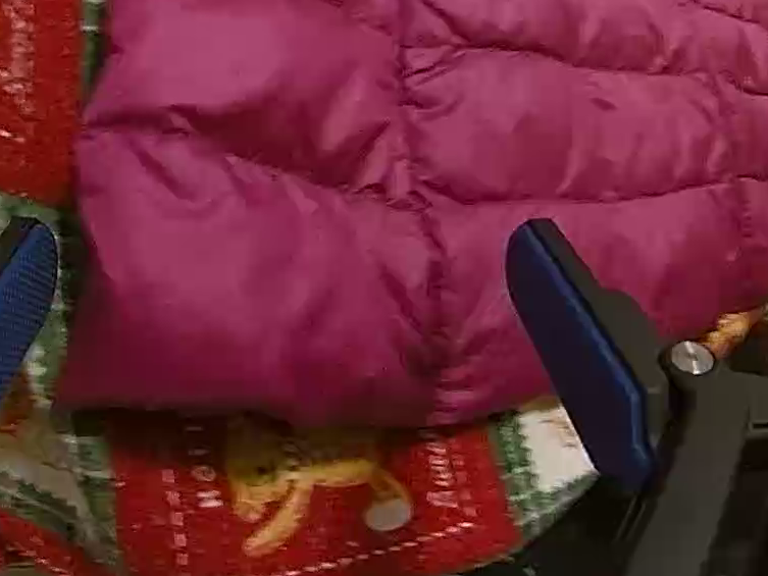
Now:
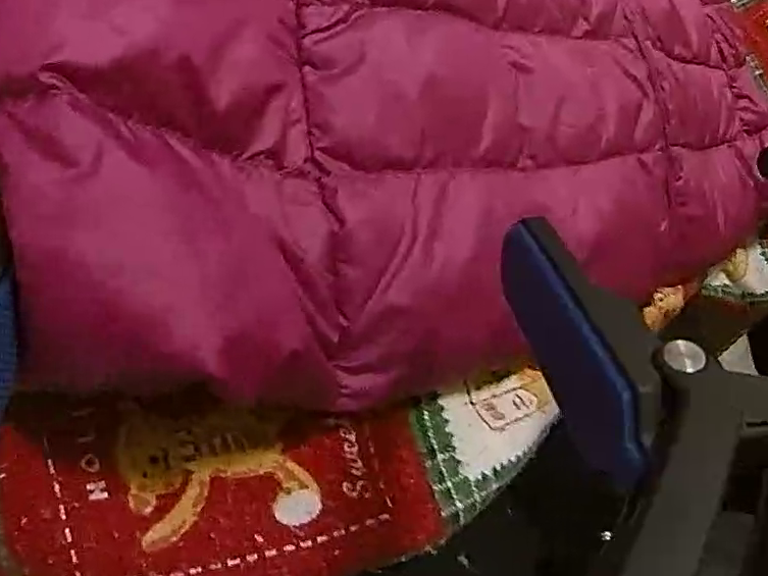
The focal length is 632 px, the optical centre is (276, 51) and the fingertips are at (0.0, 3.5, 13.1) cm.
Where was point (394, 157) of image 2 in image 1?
[488, 190]
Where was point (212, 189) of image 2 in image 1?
[322, 222]
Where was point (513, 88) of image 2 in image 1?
[596, 124]
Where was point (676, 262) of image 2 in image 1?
[742, 291]
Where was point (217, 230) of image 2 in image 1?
[324, 260]
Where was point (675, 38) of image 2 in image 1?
[745, 70]
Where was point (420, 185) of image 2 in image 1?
[512, 216]
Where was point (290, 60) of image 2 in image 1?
[395, 100]
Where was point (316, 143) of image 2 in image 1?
[418, 177]
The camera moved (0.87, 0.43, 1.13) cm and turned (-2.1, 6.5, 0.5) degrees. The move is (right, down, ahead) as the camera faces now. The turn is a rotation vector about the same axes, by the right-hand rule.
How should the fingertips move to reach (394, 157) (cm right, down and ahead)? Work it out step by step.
Same point in image 1: (488, 190)
Lens distortion: too large to triangulate
Depth ≈ 14.3 cm
Right of the camera = (x - centre x) * depth / focal length = (394 - 276) * 14.3 / 632 = 2.7 cm
Down from the camera = (y - centre y) * depth / focal length = (157 - 51) * 14.3 / 632 = 2.4 cm
Offset = (right, down, depth) - fingertips = (2.7, 2.4, 14.3) - (0.0, 3.5, 13.1) = (2.7, -1.1, 1.2) cm
If I closed now, would that point be between the fingertips? maybe
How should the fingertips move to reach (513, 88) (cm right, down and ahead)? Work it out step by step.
Same point in image 1: (596, 124)
Lens distortion: too large to triangulate
Depth ≈ 17.8 cm
Right of the camera ≈ 7.0 cm
Down from the camera ≈ 1.1 cm
Offset = (right, down, depth) - fingertips = (7.0, 1.1, 17.8) - (0.0, 3.5, 13.1) = (7.0, -2.4, 4.7) cm
If I closed now, would that point be between the fingertips? no
